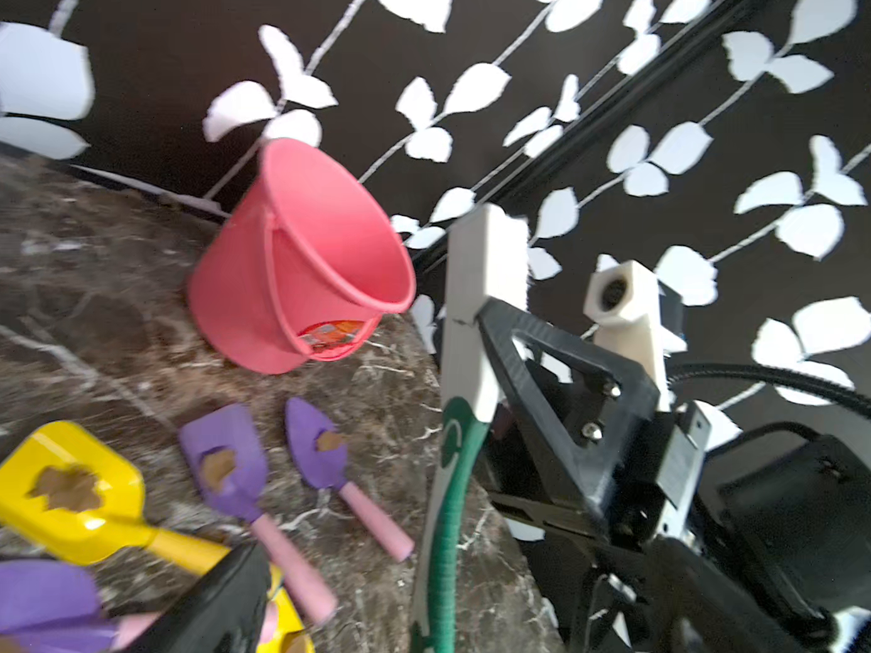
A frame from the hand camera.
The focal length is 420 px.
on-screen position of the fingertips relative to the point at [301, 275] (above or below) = Below
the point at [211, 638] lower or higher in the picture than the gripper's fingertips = Lower
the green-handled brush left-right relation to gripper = Right
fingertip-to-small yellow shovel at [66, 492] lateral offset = Left by 25.9 centimetres
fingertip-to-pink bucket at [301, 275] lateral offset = Left by 13.7 centimetres
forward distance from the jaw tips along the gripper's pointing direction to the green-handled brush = 12.1 centimetres
